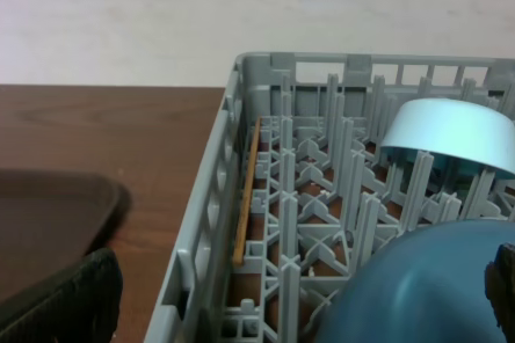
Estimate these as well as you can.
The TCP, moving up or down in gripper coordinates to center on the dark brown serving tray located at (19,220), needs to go 13.0 cm down.
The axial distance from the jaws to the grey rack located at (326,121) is 35.8 cm.
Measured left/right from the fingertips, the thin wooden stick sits 4.6 cm to the left.
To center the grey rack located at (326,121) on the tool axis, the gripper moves 3.2 cm to the right and 9.7 cm down.
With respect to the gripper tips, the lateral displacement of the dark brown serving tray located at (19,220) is 24.9 cm to the left.
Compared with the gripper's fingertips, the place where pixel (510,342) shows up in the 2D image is lower.
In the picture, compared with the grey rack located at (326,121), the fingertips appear lower.
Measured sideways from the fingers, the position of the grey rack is 3.2 cm to the right.
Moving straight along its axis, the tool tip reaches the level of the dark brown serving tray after 19.9 cm.
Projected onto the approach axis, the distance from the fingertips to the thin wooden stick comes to 15.1 cm.
